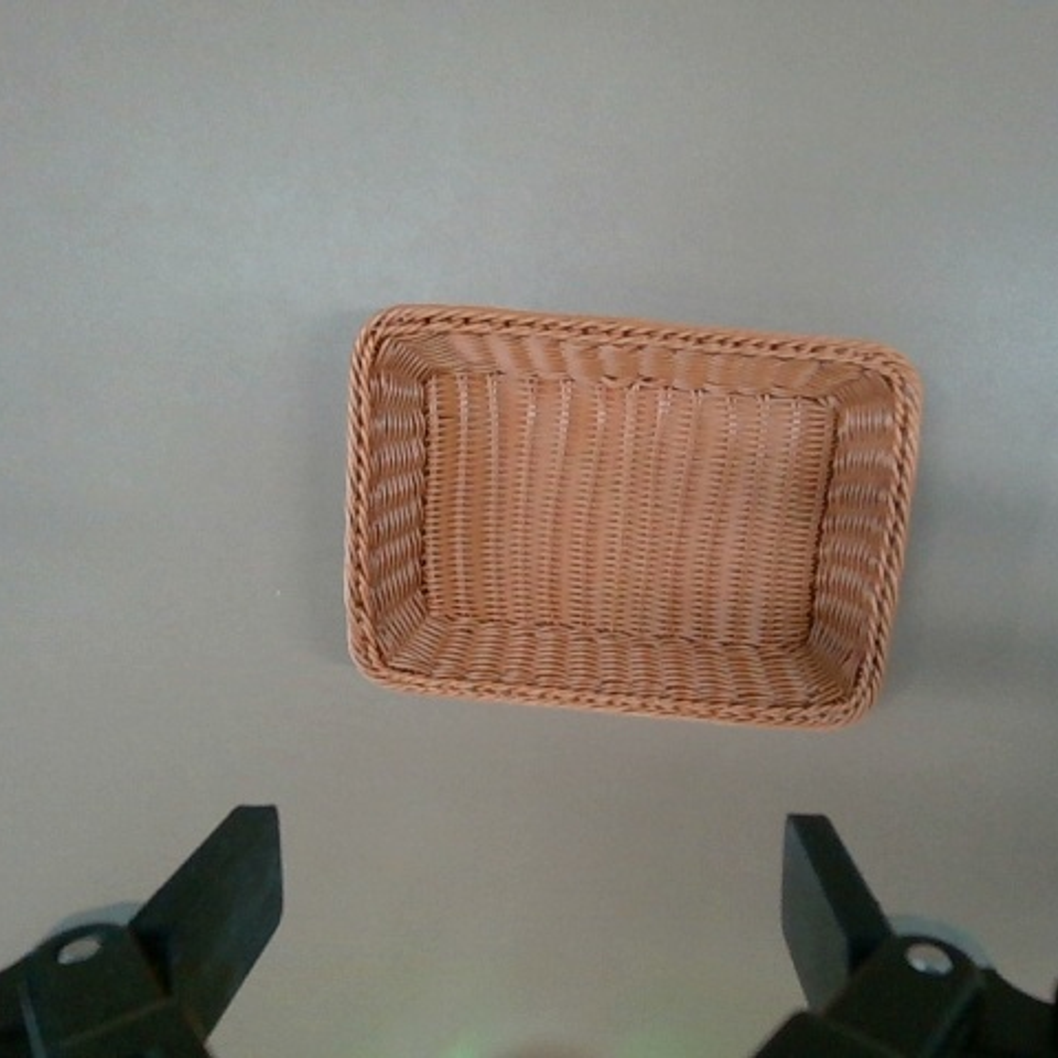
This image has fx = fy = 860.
> need width of the brown basket seen at 627,516
Round it.
About 10 inches
> I'd like the real length of the brown basket seen at 627,516, please. Round it.
About 14 inches
> The brown basket seen at 627,516 is how far from the camera? Round it.
About 23 inches
